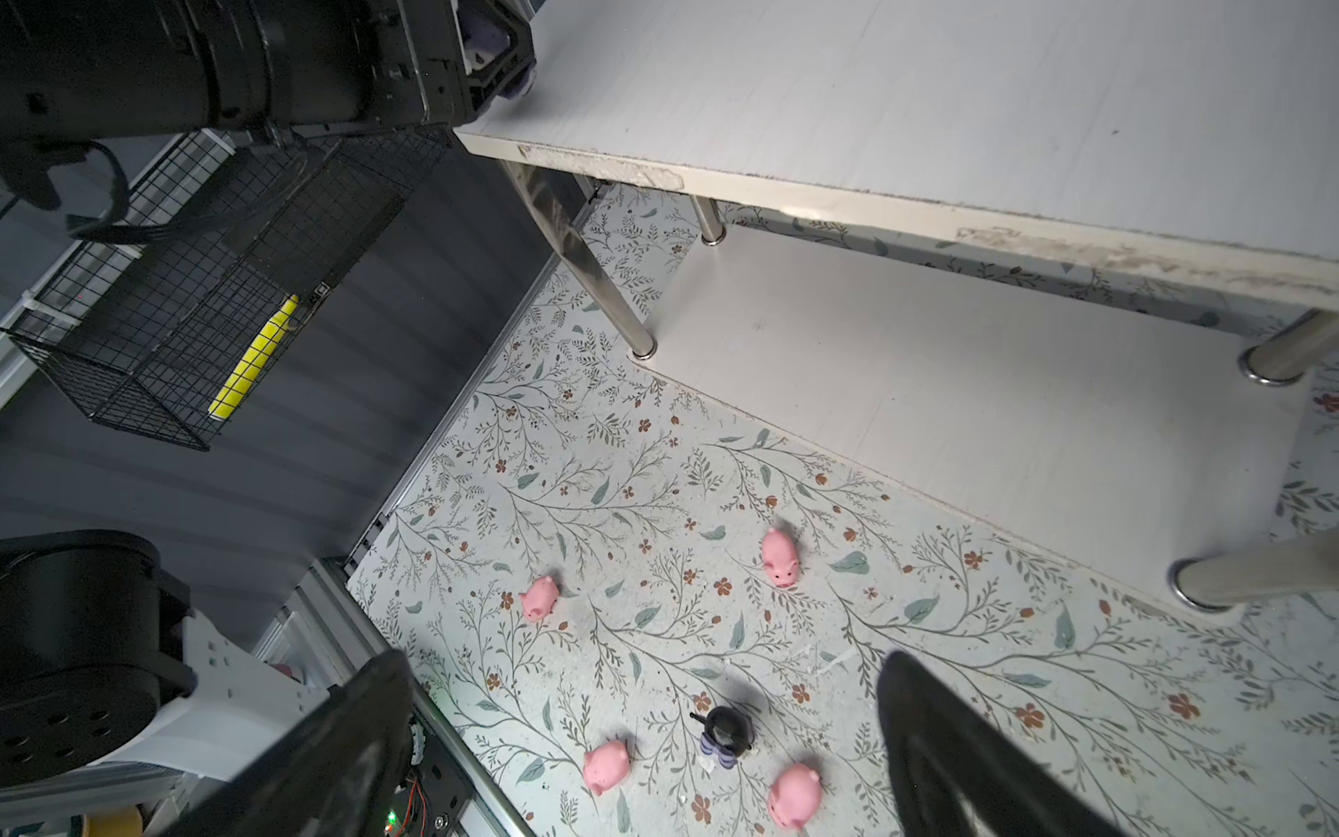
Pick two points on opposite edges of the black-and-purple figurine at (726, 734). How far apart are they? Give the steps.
Physical size ~ 4.2 cm
Opposite edges: (701, 743), (751, 727)
Apparent size = sqrt((751 - 701)**2 + (743 - 727)**2) = 52 px
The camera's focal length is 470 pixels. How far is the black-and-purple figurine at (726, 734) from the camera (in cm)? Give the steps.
Depth = focal length * physical size / apparent size = 470 * 4.2 / 52 = 38.0 cm
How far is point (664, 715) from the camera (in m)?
0.438
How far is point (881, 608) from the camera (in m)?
0.408
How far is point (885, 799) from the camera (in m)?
0.359
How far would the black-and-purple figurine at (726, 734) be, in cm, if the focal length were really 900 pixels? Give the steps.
Depth = focal length * physical size / apparent size = 900 * 4.2 / 52 = 72.7 cm
